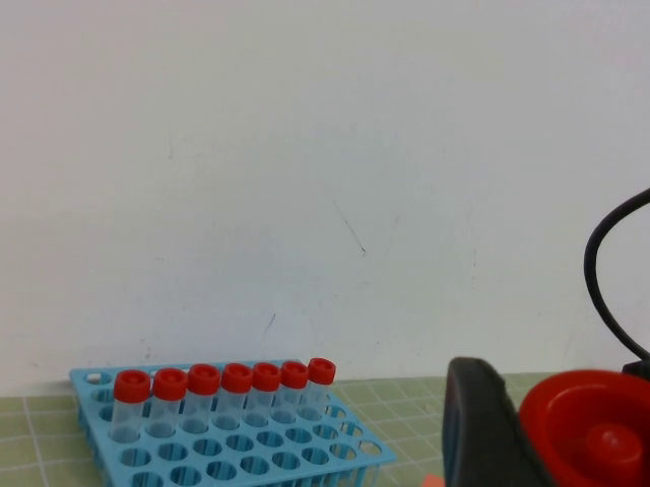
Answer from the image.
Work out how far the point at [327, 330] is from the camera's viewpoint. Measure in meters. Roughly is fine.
0.82 meters.
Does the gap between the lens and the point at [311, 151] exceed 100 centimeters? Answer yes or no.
No.
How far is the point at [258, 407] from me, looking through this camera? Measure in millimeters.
636 millimeters.
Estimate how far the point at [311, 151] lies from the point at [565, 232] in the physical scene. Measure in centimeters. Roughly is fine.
48 centimeters.
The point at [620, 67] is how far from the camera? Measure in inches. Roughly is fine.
35 inches.
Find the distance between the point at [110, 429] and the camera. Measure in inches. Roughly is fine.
22 inches.
